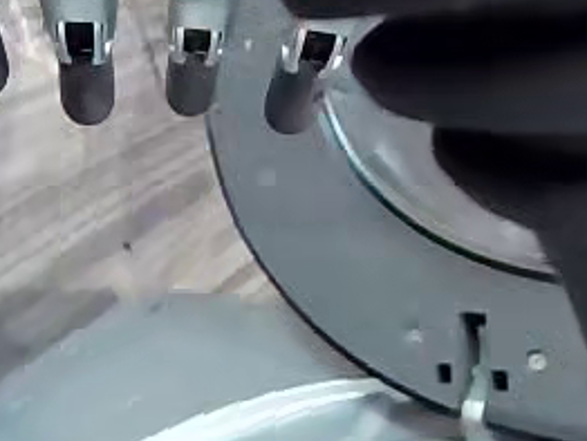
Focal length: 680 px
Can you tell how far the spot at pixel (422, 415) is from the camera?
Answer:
About 11 in.
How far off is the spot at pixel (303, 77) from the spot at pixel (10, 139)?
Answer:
~18 in
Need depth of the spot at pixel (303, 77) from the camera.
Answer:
The camera is 7 in from the spot at pixel (303, 77).
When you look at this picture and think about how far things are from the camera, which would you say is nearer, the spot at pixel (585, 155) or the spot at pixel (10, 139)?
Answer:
The nearer one is the spot at pixel (585, 155).
